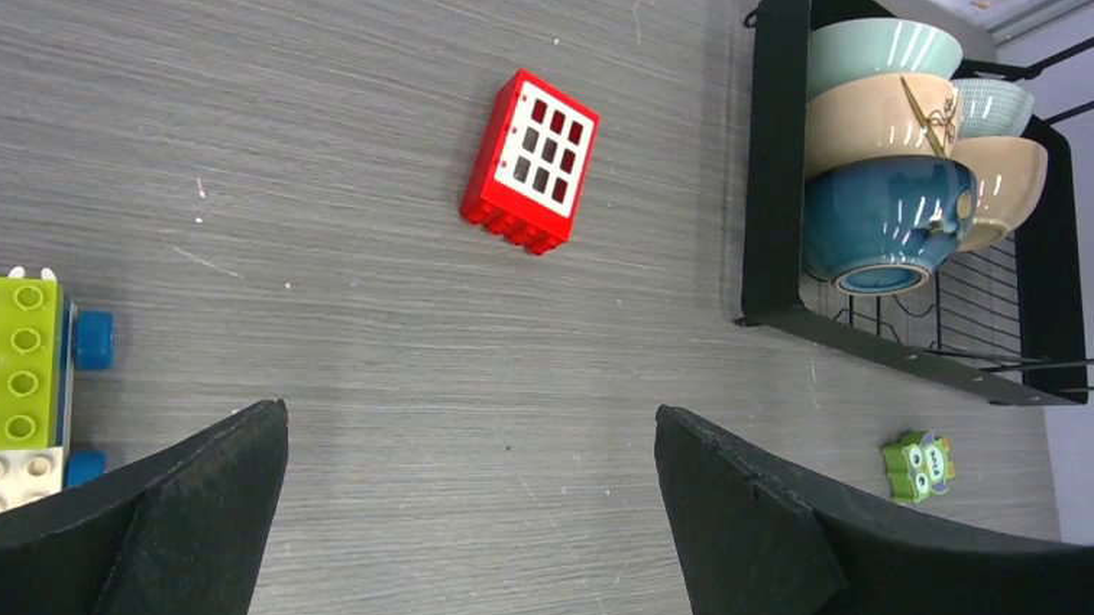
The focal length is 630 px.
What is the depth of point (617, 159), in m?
0.458
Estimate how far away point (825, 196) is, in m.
0.443
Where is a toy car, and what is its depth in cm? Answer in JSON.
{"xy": [5, 392], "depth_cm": 22.4}
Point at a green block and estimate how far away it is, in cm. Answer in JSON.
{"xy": [919, 465], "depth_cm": 53.7}
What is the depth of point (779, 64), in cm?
48.3
